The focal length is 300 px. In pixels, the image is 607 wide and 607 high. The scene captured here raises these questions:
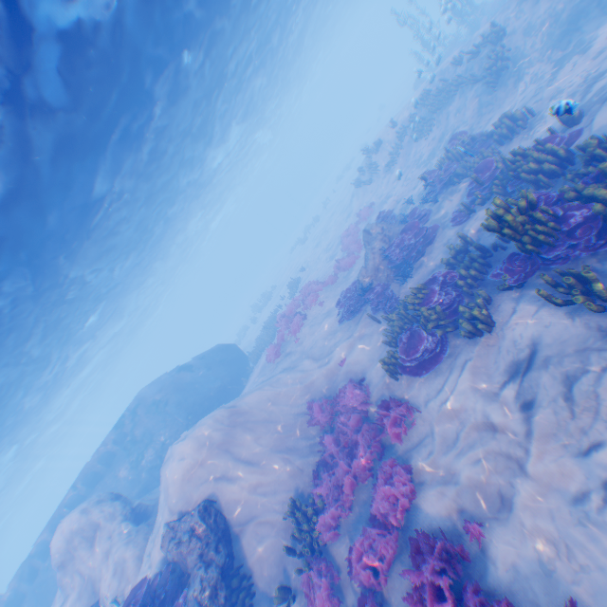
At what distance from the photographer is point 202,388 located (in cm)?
2077

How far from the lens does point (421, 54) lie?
47094mm

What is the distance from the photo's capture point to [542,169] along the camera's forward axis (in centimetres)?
779

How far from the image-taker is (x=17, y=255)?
37.3 ft

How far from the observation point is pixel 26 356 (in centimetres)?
1725

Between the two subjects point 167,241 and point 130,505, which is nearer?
point 130,505

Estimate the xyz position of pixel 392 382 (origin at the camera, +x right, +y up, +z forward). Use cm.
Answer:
(284, -253, 970)

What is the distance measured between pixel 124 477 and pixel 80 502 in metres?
3.03

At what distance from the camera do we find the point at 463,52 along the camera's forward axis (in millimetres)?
15734

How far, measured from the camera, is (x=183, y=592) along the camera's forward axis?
7.56m

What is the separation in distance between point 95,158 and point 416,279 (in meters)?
13.6

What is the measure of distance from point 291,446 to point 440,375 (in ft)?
18.5

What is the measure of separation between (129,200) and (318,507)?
17.8 m

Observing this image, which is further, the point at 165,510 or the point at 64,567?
the point at 64,567

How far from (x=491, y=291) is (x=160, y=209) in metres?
22.8

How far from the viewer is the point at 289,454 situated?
407 inches

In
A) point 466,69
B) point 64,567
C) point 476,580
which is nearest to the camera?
point 476,580

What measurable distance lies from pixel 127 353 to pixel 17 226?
4985cm

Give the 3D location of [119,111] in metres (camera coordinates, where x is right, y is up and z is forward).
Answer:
(-7.09, 7.39, 11.67)

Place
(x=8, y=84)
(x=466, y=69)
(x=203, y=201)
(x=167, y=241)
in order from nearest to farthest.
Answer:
1. (x=8, y=84)
2. (x=466, y=69)
3. (x=167, y=241)
4. (x=203, y=201)

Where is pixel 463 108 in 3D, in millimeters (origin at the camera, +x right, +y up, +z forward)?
(8721, 10636, 16562)

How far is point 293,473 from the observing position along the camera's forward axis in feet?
32.4

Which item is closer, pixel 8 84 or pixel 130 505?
pixel 8 84
